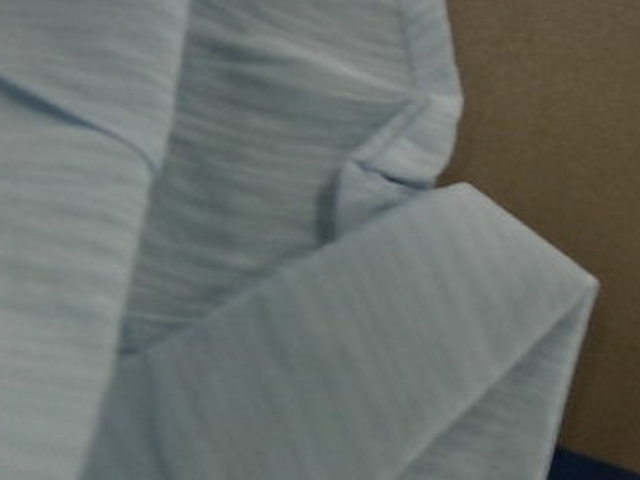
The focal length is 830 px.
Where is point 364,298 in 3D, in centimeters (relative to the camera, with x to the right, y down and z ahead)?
(0.9, 1.2, 16.9)

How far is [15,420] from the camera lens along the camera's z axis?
0.499 feet

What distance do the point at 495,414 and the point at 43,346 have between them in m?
0.089

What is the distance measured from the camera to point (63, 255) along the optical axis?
0.157 m

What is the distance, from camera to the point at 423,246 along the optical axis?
17.1cm

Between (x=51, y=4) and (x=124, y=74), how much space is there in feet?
0.065

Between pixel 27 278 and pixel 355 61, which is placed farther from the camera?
pixel 355 61

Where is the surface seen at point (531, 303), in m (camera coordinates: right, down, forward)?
(0.044, 0.013, 0.171)

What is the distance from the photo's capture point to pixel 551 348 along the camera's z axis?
175 millimetres

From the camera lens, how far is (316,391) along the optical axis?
0.168 metres

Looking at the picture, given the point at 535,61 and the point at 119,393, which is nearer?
the point at 119,393

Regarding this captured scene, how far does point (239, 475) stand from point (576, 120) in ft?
0.347

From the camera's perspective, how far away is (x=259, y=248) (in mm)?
173

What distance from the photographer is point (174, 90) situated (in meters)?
0.168

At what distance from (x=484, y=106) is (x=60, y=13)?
90 mm

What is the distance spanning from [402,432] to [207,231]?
56mm

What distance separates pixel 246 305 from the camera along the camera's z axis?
0.550 ft

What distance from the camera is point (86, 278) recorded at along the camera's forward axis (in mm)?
157

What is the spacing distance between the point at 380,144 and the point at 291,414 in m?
0.058

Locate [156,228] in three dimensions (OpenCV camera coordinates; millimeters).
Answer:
(-32, -2, 170)
